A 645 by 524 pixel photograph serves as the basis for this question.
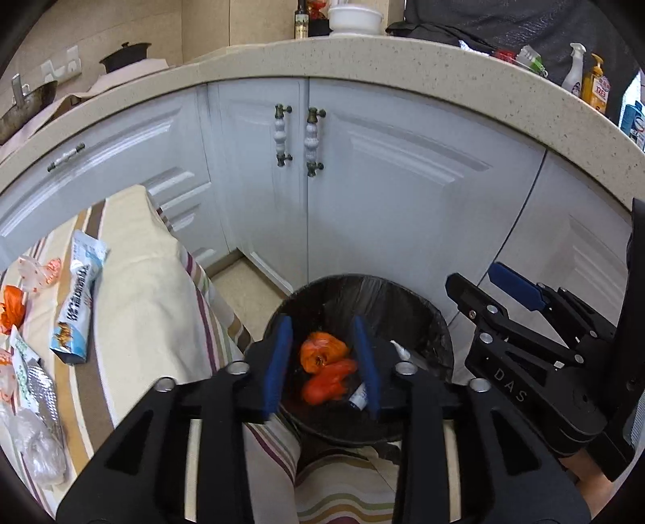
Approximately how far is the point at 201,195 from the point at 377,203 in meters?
0.586

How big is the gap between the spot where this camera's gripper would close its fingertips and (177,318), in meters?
0.111

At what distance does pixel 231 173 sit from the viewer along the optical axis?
64.0 centimetres

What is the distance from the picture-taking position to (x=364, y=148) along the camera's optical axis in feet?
1.053

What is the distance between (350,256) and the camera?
0.470 meters

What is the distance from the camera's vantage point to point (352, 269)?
0.485 meters

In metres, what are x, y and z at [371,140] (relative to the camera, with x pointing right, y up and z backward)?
(0.065, 0.163, -0.306)

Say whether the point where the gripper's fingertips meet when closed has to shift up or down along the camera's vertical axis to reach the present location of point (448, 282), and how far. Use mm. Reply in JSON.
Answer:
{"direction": "up", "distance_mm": 20}

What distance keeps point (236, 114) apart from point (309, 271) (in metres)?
0.424

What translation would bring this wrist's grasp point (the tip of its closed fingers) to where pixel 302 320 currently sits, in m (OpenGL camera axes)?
(-0.034, -0.065, -0.278)

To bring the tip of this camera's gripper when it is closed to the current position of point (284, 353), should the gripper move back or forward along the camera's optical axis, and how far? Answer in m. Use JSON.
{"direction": "back", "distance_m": 0.035}

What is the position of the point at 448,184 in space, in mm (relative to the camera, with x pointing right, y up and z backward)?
(150, 92, -264)

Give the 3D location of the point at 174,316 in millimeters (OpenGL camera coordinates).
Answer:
(-109, -40, -155)

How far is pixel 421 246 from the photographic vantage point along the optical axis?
1.118 ft

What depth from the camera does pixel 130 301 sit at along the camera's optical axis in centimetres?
14.9

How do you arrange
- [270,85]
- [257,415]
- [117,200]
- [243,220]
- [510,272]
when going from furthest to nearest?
[243,220] → [270,85] → [117,200] → [510,272] → [257,415]

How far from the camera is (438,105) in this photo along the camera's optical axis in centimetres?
21.4

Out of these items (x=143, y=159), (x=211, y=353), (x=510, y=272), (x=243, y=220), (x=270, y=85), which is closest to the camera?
(x=510, y=272)

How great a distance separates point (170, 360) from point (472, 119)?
33.5cm

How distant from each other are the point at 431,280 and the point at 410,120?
0.767ft

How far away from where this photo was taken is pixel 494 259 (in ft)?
0.866

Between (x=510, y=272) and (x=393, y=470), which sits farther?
(x=393, y=470)

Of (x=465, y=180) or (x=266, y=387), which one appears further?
(x=465, y=180)

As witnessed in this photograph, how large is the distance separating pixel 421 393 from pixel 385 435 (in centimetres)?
23.8

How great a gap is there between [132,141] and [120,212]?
0.374 m

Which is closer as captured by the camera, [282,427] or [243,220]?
[282,427]

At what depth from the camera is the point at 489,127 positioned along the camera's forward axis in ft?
0.616
